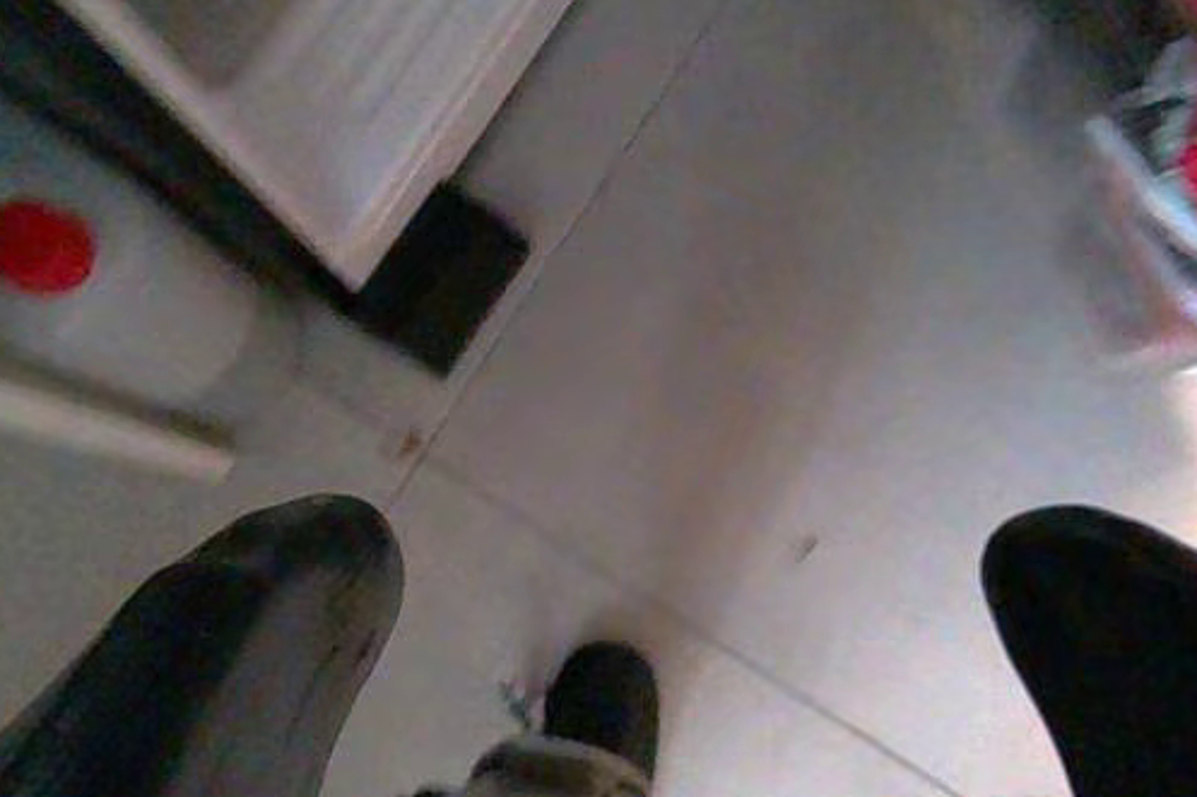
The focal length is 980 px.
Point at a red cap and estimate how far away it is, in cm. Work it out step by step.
Location: (34, 244)
Edge pixels: (36, 201), (36, 292)
Apparent size = 292 - 201 = 91 px
Actual size ~ 3.8 cm
Distance from the camera = focal length * actual size / apparent size = 980 * 3.8 / 91 = 40.9 cm
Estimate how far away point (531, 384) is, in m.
0.63
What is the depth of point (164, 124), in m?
0.38
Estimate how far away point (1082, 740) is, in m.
0.09
